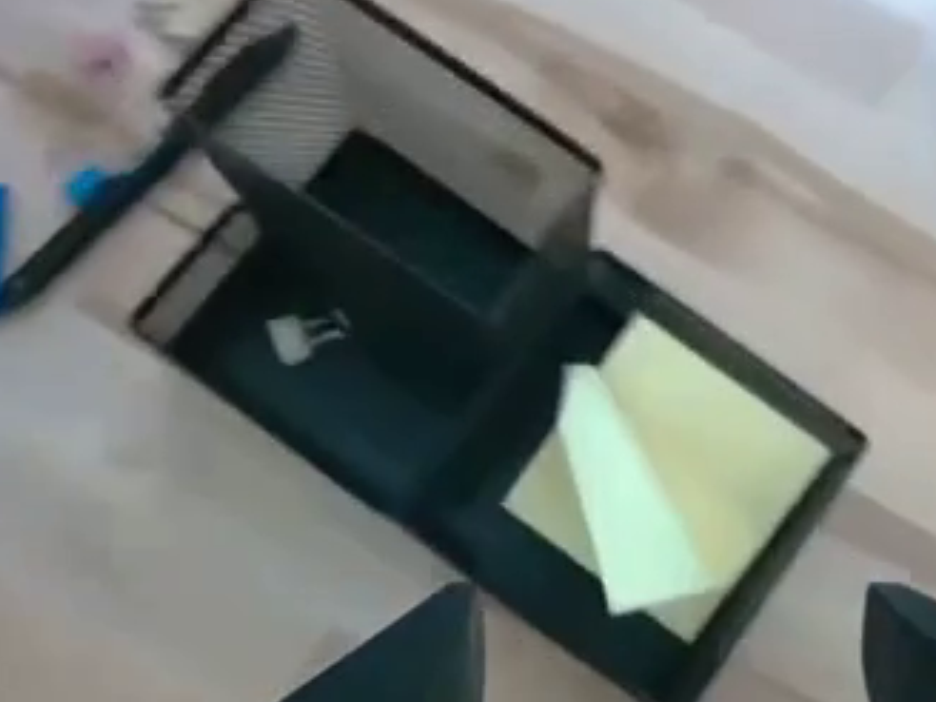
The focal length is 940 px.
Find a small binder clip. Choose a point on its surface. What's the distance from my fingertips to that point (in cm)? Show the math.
Where the fingertips would meet: pixel (697, 622), depth ≈ 10.9 cm
Small binder clip: pixel (301, 338), depth ≈ 32.1 cm
Forward = object depth − fingertip depth = 32.1 − 10.9 = 21.2 cm
Right of the fingertips ≈ -11.6 cm
Down from the fingertips ≈ -6.2 cm
Straight-line distance = √(forward² + right² + down²) = √(21.2² + (-11.6)² + (-6.2)²) = 24.9 cm
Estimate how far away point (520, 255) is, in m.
0.33
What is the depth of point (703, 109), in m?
0.35
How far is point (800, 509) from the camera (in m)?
0.30
